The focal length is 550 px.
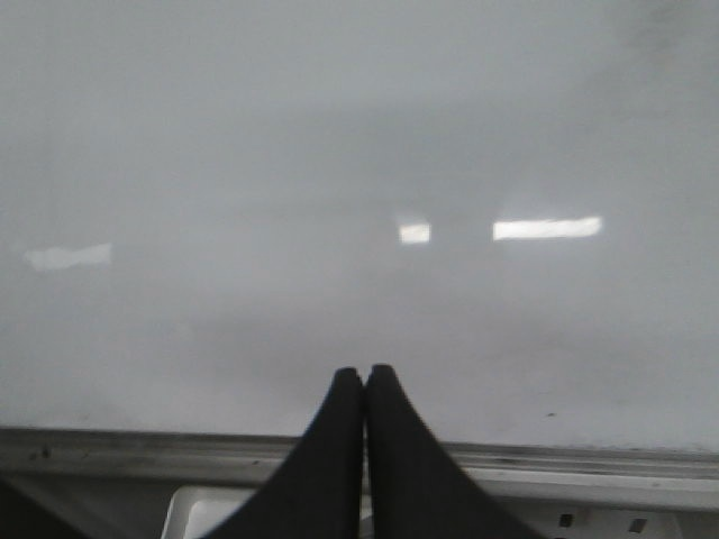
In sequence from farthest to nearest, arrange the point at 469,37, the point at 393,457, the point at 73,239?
1. the point at 73,239
2. the point at 469,37
3. the point at 393,457

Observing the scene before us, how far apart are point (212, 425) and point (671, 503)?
0.544ft

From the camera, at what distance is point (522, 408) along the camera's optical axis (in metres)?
0.197

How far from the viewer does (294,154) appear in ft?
0.659

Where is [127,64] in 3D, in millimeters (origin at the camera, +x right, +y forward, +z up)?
(-88, 207, 72)

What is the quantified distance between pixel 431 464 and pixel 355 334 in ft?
0.422

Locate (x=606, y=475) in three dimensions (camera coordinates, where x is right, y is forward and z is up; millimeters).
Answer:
(83, 190, -74)

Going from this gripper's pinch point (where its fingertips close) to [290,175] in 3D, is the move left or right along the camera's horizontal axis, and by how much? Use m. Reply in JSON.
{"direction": "left", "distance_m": 0.028}

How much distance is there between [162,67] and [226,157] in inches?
1.60

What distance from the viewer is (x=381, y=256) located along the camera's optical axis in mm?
200

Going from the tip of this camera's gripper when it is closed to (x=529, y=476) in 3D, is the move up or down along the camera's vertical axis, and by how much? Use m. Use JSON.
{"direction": "down", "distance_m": 0.045}

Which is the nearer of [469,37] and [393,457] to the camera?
[393,457]

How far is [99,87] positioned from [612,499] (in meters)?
0.236

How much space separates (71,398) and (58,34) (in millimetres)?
144

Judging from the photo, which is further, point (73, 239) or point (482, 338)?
point (73, 239)

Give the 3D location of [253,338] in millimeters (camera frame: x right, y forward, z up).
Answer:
(-43, 212, -31)

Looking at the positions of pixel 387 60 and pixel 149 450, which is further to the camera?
pixel 149 450

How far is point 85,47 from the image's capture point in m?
0.209

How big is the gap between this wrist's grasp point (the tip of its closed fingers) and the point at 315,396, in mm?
97

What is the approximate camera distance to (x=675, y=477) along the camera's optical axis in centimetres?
18.5

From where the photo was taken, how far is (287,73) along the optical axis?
7.78 inches

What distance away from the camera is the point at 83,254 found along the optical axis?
0.220 meters

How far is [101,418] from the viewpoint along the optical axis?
227 millimetres

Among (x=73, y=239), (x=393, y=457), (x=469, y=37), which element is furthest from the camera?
(x=73, y=239)

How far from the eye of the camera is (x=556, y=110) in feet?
0.604

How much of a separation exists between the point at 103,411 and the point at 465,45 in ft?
0.651

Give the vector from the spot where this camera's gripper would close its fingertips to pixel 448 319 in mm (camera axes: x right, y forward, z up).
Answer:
(30, 81, 10)
